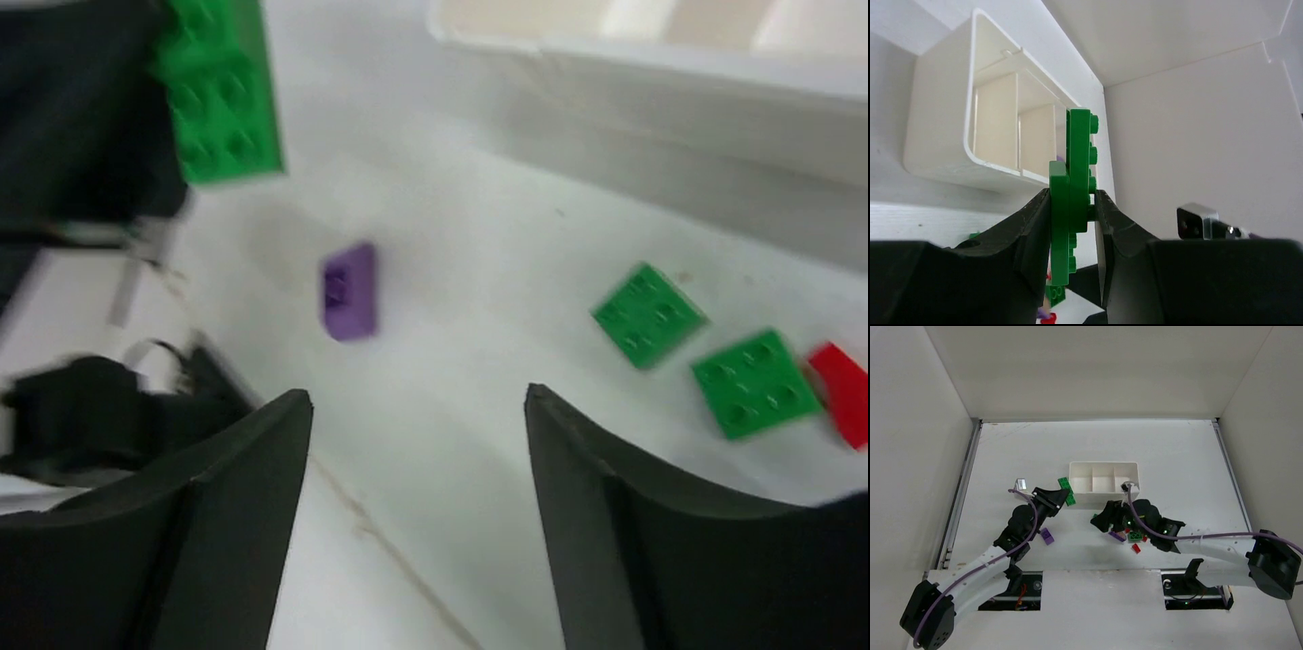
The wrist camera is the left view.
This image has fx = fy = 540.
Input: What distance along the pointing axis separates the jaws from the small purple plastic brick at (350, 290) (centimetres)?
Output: 15.5
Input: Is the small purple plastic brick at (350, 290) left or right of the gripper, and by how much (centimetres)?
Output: left by 4.8
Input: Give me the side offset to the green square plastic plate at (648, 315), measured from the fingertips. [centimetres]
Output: right by 8.9
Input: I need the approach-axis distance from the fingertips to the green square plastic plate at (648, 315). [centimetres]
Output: 5.8
